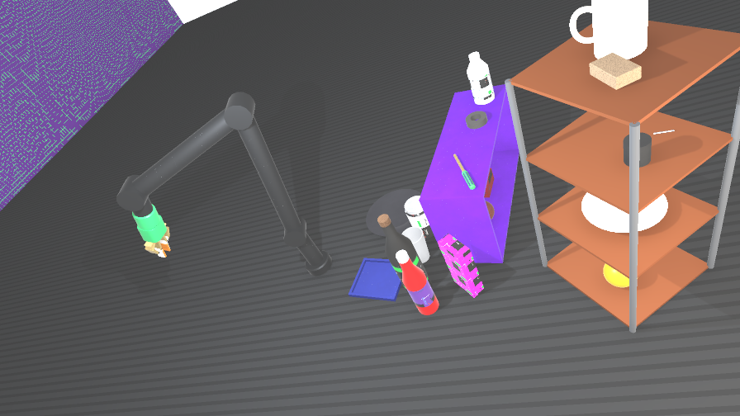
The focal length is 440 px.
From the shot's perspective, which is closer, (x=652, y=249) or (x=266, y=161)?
(x=652, y=249)

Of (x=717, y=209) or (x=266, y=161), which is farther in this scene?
(x=266, y=161)

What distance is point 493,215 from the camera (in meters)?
1.309

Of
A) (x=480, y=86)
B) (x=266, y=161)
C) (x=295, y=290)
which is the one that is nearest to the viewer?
(x=266, y=161)

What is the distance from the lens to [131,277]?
189.3cm

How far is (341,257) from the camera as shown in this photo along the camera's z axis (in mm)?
1484

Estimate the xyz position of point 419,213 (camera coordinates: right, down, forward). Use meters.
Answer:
(0.148, 0.016, 1.316)

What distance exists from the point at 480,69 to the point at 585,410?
2.944 feet

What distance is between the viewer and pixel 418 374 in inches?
42.75

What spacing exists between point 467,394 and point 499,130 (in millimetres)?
866

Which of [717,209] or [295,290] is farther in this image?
[295,290]

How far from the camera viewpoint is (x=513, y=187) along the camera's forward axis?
1394 millimetres

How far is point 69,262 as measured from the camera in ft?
7.245

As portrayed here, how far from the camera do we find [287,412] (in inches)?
45.28

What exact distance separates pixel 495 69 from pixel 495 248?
42.52 inches

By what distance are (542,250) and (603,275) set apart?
0.499 ft

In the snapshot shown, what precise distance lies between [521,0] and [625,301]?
6.217ft

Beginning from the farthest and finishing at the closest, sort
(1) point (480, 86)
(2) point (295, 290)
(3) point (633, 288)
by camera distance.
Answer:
(2) point (295, 290) > (1) point (480, 86) > (3) point (633, 288)

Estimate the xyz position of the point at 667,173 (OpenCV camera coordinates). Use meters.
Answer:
(0.518, -0.060, 0.759)

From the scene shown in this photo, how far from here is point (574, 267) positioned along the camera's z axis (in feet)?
3.678

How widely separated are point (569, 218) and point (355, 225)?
76.4 cm

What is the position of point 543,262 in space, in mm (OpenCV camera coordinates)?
(455, 142, 1148)

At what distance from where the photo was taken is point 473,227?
3.758 feet
